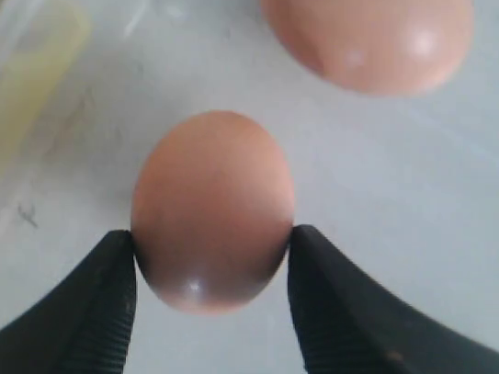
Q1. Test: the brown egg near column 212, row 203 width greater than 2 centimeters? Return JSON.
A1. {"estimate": true}

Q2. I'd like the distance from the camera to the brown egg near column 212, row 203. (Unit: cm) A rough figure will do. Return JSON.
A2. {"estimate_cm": 10}

